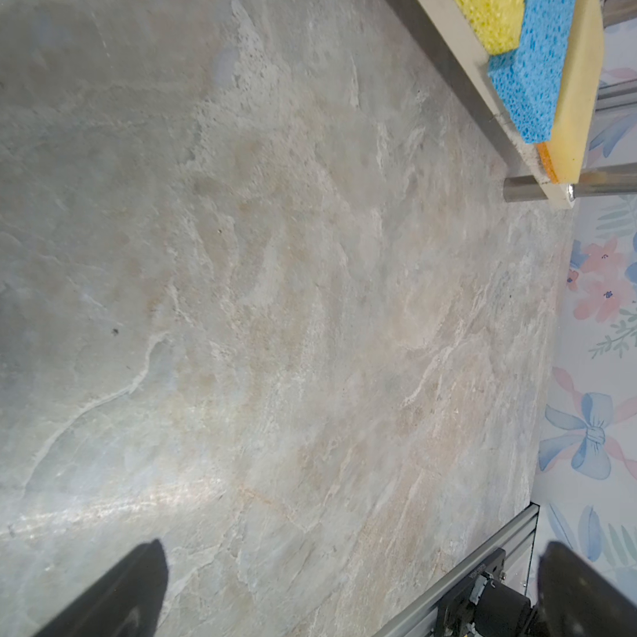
Can you tell me the distance from the gripper's fingers to the yellow sponge at pixel column 501, row 10? Round it. Around 23 cm, I'd say.
